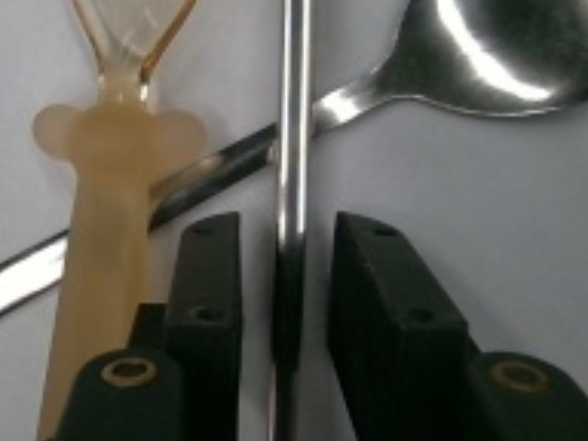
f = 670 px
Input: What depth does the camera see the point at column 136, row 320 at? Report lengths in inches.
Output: 3.7 inches
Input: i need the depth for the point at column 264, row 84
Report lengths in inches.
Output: 4.4 inches
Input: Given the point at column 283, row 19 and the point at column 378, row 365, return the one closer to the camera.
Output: The point at column 378, row 365
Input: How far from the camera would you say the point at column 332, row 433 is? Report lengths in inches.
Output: 4.2 inches
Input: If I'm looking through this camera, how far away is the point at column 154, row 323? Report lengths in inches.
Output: 3.3 inches
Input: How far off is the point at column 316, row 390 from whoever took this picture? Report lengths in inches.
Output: 3.9 inches
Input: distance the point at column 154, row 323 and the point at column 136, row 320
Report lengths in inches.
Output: 0.4 inches
